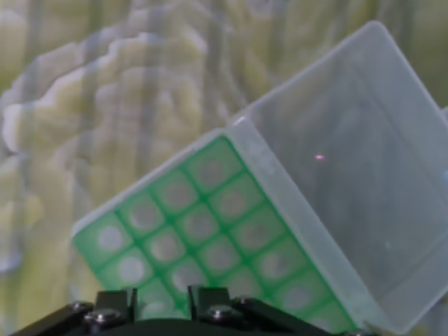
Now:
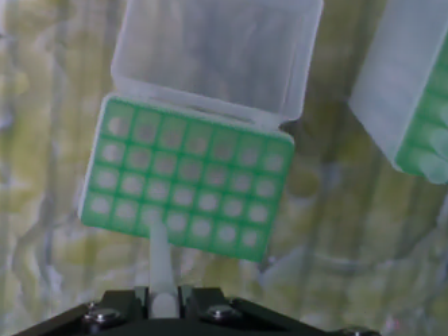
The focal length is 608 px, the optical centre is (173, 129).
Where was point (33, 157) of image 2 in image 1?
[46, 308]
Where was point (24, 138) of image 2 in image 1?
[36, 283]
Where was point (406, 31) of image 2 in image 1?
out of view
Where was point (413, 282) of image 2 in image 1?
out of view
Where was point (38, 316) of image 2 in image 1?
out of view
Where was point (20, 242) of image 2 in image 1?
out of view
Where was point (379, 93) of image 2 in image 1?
out of view
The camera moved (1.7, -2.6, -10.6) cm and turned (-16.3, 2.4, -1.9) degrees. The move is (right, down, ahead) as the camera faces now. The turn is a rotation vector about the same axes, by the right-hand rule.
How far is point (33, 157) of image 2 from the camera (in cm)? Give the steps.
In image 1: (46, 308)
Lens distortion: small
Corrected for the turn = (46, 308) rotated by (16.3, -2.4, 1.9) degrees = (22, 126)
Parallax in y = 126 - 157 = -31 px
Pixels from centre = 126 - 129 = -3 px
Depth = (focal length * move down - pixels from centre * move ahead) / parallax = (608 * (-2.6) - (-3) * (-10.6)) / (-31) = (-1580.8 - 31.8) / (-31) = -1612.6 / (-31) = 52.0 cm
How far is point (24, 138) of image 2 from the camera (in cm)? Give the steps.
In image 1: (36, 283)
Lens distortion: small
Corrected for the turn = (36, 283) rotated by (16.3, -2.4, 1.9) degrees = (11, 103)
Parallax in y = 103 - 138 = -35 px
Pixels from centre = 103 - 129 = -26 px
Depth = (focal length * move down - pixels from centre * move ahead) / parallax = (608 * (-2.6) - (-26) * (-10.6)) / (-35) = (-1580.8 - 275.6) / (-35) = -1856.4 / (-35) = 53.0 cm
